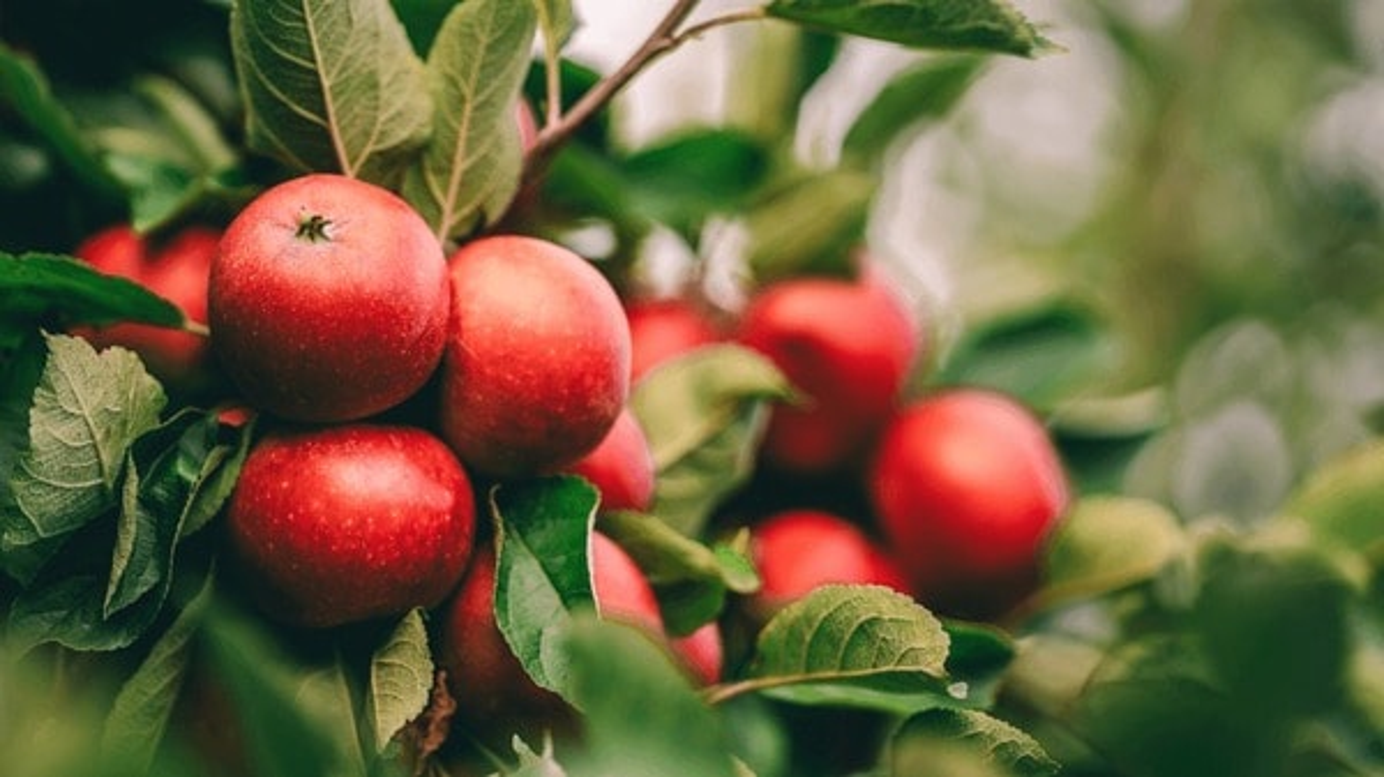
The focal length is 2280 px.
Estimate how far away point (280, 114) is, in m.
0.67
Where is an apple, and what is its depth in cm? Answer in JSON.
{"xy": [349, 522], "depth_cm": 62.6}
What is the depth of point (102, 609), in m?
0.61
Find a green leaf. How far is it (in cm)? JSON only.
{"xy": [543, 568], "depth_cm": 64.1}
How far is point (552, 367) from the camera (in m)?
0.65
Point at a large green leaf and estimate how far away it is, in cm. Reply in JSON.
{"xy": [854, 651], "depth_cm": 66.9}
